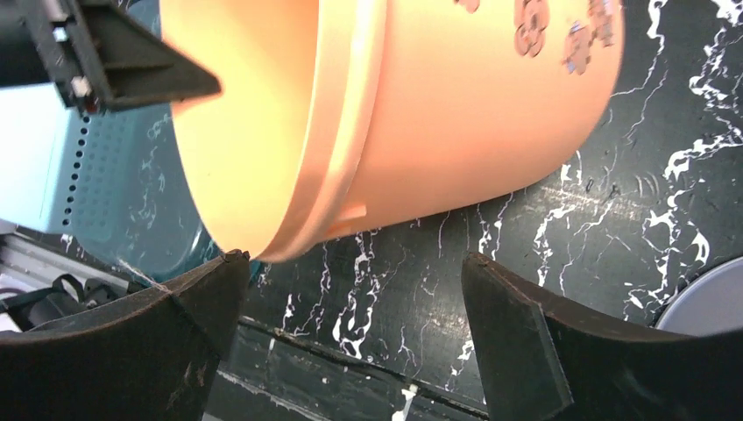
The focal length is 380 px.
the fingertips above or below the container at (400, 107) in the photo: Below
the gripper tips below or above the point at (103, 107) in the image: Below
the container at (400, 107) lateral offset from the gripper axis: Right by 2cm
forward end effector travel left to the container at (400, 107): 5cm
